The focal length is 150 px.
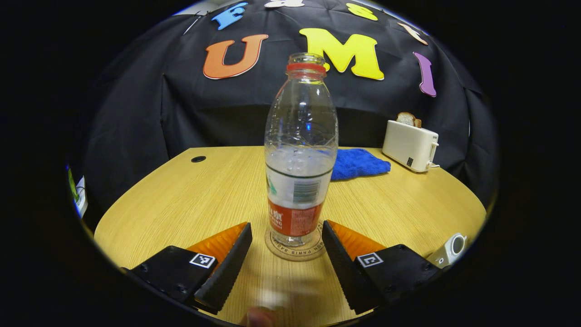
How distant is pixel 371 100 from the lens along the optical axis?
46.2cm

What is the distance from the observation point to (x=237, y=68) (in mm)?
405

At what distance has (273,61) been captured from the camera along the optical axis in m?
0.401

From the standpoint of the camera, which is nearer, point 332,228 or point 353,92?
point 332,228

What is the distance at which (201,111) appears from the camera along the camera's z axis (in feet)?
1.591

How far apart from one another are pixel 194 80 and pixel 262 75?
1.007 feet

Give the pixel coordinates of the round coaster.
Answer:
(290,252)

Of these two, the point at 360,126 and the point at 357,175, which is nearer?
the point at 357,175

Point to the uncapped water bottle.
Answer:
[300,150]

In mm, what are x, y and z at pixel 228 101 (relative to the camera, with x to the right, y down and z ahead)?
(-236, -287, 472)

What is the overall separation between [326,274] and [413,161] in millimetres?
445

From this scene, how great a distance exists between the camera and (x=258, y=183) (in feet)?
1.009

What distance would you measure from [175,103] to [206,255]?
0.736 m

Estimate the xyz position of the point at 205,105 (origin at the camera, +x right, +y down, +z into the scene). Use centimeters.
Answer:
(-34.4, -28.3, 47.1)

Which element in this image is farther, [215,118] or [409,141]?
[215,118]

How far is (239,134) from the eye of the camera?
1.823ft

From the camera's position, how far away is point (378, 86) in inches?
16.90

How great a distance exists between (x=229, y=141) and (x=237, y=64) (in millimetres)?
371

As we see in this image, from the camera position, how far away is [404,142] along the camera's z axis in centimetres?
35.3
